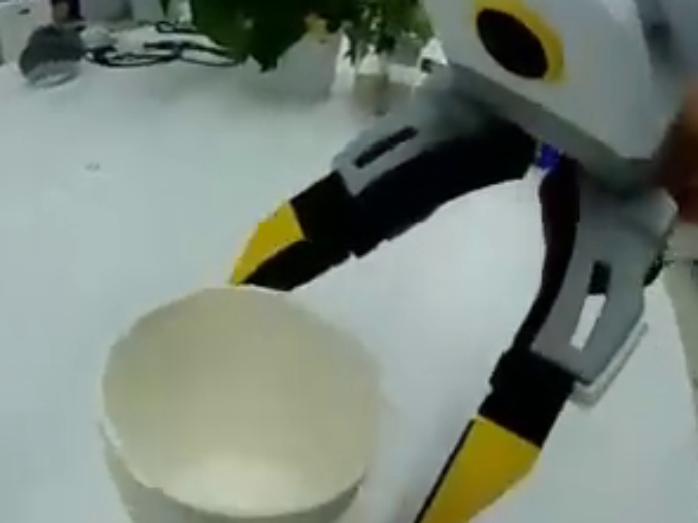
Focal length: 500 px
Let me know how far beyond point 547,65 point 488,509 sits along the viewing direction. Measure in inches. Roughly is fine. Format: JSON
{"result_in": 5}
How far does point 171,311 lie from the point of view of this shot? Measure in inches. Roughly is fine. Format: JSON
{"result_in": 5}
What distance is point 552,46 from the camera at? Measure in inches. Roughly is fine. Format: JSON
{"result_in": 4}
